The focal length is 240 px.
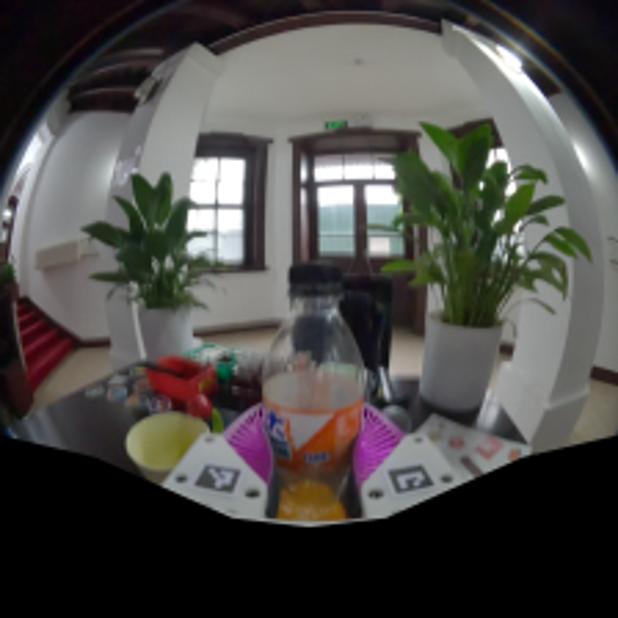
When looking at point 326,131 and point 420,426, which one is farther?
point 326,131

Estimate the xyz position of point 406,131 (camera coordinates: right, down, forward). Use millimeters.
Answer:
(1285, -2353, 2350)

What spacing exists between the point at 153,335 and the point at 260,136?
11.085 ft

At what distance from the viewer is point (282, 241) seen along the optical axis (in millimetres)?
3145

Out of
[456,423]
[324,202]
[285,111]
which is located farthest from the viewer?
[324,202]

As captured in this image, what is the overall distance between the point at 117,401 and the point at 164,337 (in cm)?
21.5

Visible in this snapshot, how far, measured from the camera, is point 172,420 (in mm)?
210

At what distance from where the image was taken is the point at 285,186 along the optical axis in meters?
2.974

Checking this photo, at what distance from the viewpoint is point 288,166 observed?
2.906 meters

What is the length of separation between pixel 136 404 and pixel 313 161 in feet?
12.145

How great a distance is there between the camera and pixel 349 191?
313.9cm

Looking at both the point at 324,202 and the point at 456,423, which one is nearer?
the point at 456,423

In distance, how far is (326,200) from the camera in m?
3.245

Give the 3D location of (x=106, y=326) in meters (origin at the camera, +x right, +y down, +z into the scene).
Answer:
(-2.503, 0.236, 2.123)

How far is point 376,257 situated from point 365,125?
192.9 centimetres

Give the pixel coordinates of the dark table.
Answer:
(84, 429)

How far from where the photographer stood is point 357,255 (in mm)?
3299

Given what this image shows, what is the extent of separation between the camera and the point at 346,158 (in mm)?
3023
